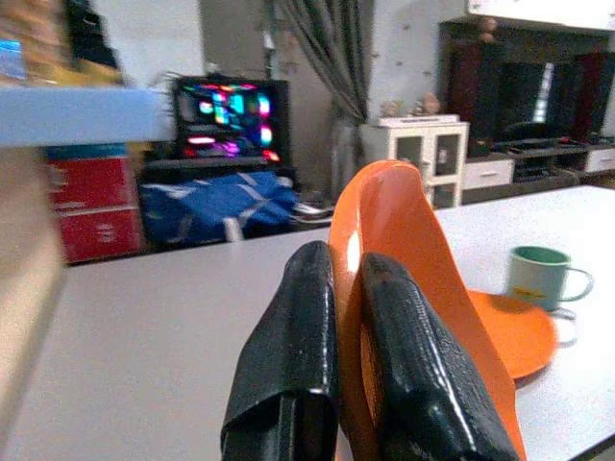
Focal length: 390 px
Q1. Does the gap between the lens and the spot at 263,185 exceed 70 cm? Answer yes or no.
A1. Yes.

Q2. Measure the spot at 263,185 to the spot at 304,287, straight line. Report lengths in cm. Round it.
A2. 91 cm.

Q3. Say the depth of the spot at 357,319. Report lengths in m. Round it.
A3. 0.08 m.

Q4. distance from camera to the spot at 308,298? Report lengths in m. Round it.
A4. 0.07 m.

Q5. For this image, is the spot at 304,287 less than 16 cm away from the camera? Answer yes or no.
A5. Yes.

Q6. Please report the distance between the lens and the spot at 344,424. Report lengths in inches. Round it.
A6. 3 in.

